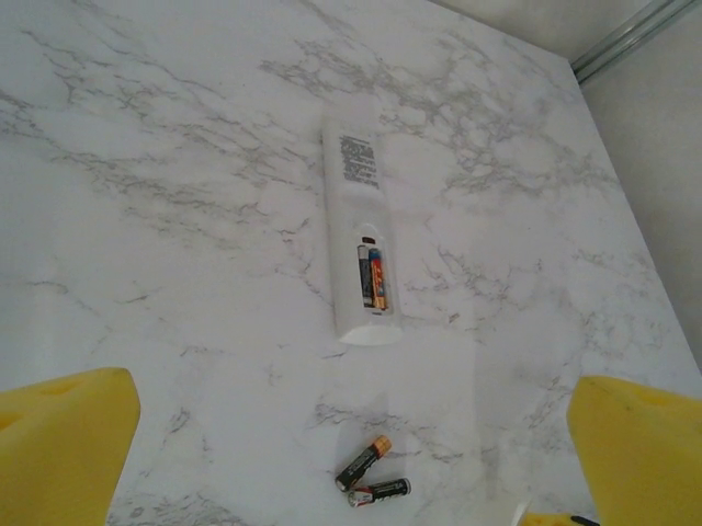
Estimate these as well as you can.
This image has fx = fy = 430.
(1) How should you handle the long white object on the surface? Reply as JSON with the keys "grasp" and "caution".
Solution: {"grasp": "close the fingers gently across its narrow width", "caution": "keep it level so nothing falls out of the open compartment"}
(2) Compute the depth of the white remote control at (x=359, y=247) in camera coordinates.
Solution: That's 31.0 centimetres.
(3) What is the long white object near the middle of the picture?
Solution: A remote control
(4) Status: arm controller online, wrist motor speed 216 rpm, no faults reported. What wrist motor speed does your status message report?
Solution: 216 rpm
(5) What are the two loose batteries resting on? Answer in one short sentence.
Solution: They are resting on the white, grey-veined marble-patterned surface.
